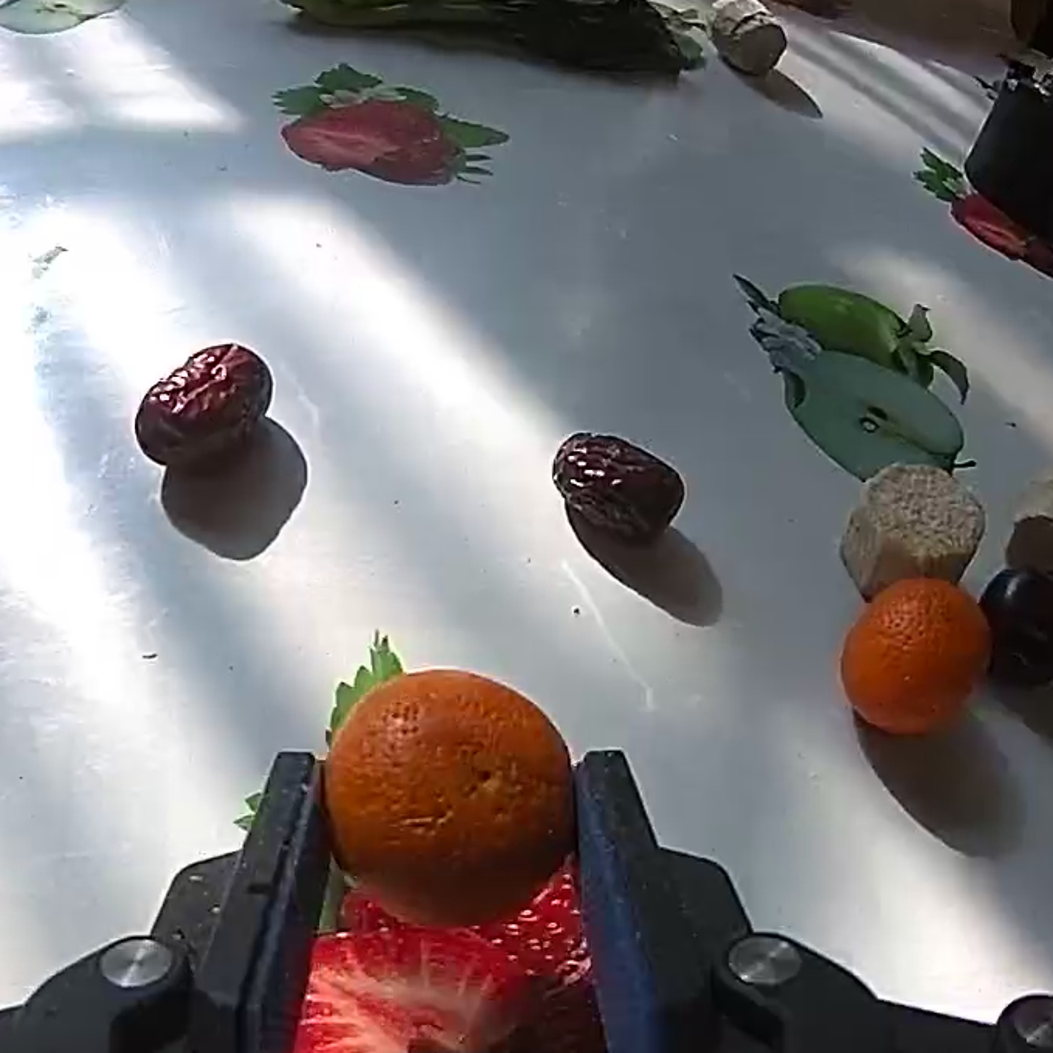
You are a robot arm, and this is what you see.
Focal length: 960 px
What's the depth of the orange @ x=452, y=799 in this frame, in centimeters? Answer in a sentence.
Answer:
Looking through the camera, the orange @ x=452, y=799 is about 10.7cm away.
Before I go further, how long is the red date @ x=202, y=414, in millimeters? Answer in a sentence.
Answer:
Measured end to end, the red date @ x=202, y=414 is approximately 30mm.
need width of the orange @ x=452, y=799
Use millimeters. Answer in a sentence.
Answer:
The width of the orange @ x=452, y=799 is 30mm.
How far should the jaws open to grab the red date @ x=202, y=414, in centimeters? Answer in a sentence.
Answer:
The width of the red date @ x=202, y=414 is 2.0cm.
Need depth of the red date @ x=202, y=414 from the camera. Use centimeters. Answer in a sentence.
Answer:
The red date @ x=202, y=414 is at a depth of 18.1cm.
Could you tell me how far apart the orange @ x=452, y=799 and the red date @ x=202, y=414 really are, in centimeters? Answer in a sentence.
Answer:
The 3D distance between the orange @ x=452, y=799 and the red date @ x=202, y=414 comes to 10.4cm.
